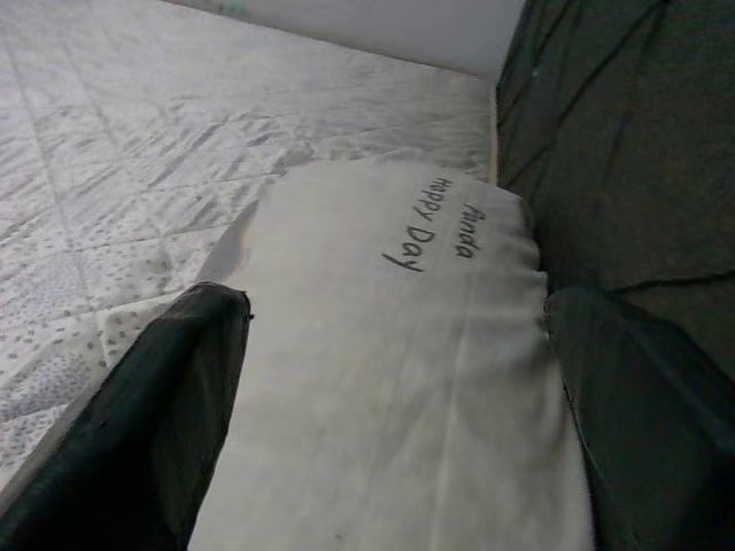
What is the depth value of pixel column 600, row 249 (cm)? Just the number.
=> 34.5
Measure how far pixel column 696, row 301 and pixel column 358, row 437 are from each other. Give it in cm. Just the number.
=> 17.8
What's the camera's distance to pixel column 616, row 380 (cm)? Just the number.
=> 7.9
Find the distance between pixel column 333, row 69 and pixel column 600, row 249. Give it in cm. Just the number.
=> 86.9
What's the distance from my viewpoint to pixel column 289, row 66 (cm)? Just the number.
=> 103.6
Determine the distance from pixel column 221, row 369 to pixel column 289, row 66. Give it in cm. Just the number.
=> 107.2
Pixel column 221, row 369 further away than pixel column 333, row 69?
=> no
